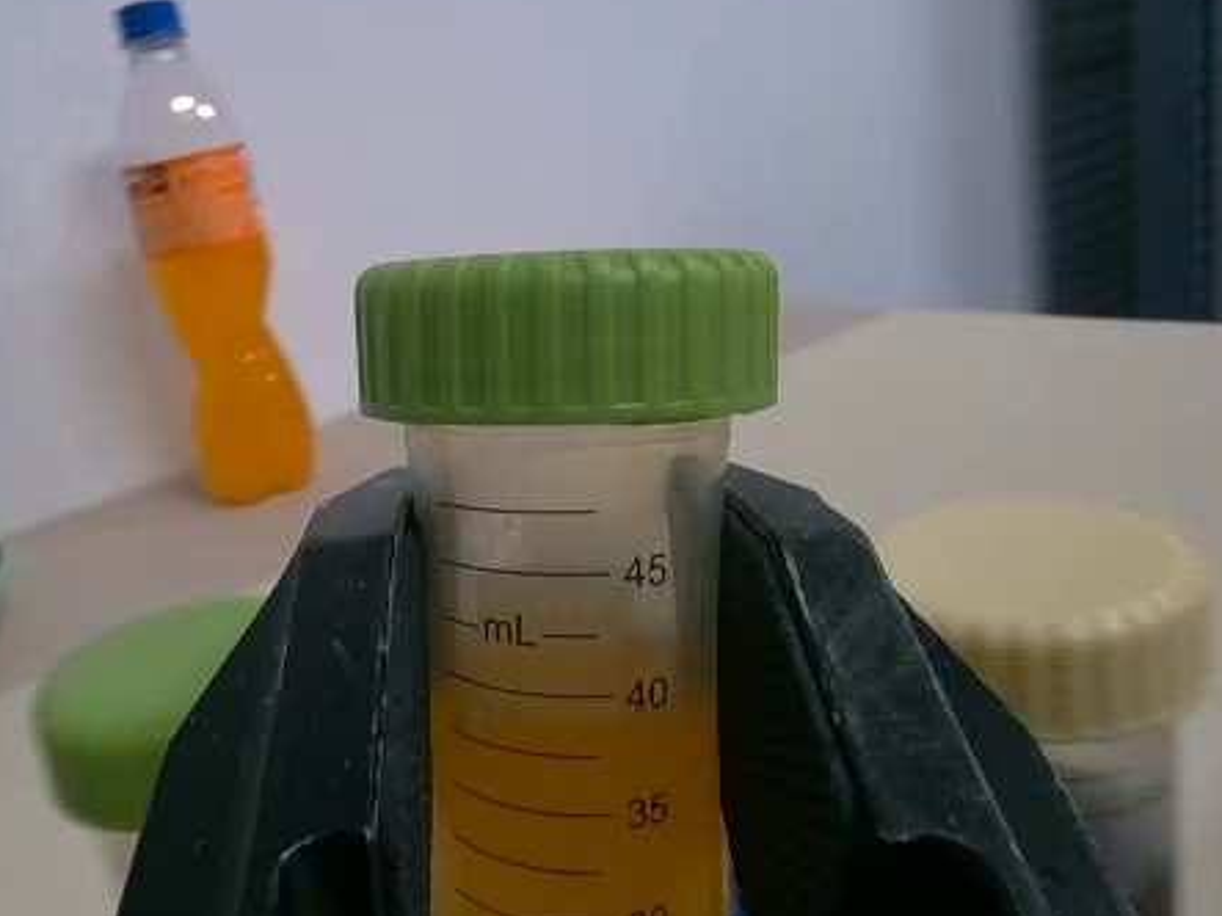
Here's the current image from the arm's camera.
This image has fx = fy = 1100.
[request] If this shot were printed on clear film and looked at from the back, would the cream ribbed cap located at <1077, 611> appear on the right or left of the green cap located at <539, 335>?
[reply] left
[request] In the camera image, which way does the gripper travel when it goes straight from the green cap located at <539, 335> over to the cream ribbed cap located at <1077, 611>: left or right?
[reply] right
[request] Would a depth camera at this viewpoint give the cream ribbed cap located at <1077, 611> a lesser depth reading than the green cap located at <539, 335>?
[reply] no
